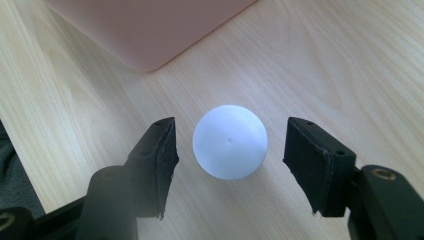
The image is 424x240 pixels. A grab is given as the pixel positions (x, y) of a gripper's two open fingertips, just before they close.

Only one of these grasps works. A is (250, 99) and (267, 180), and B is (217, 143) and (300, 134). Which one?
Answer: A

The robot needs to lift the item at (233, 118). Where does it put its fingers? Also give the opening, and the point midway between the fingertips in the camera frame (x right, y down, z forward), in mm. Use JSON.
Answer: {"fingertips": [[187, 162], [274, 124]], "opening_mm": 63, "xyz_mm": [13, 16, 144]}

